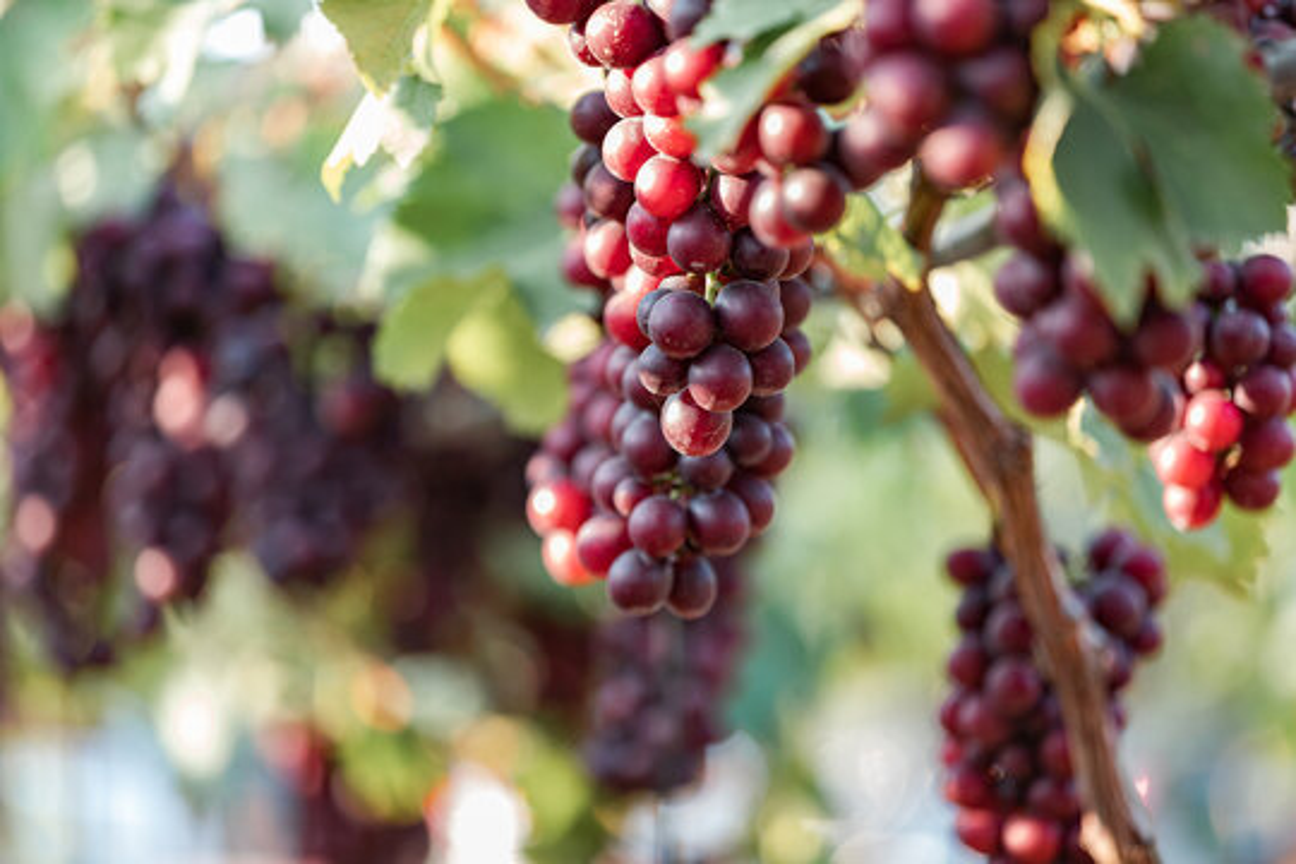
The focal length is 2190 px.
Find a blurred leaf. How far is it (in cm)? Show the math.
Location: (1160, 162)
Edge pixels: (1100, 289), (1237, 37)
Size in pixels = √((1237 − 1100)² + (289 − 37)²) = 287 px
True size ≈ 7.6 cm
Depth = focal length × true size ÷ size in pixels = 2190 × 7.6 ÷ 287 = 58.0 cm
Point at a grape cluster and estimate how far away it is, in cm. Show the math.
Location: (1234, 397)
Edge pixels: (1206, 524), (1263, 255)
Size in pixels = √((1263 − 1206)² + (524 − 255)²) = 275 px
True size ≈ 8.4 cm
Depth = focal length × true size ÷ size in pixels = 2190 × 8.4 ÷ 275 = 66.9 cm
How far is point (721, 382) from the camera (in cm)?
63.4
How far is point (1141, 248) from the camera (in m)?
0.551
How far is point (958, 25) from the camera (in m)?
0.535
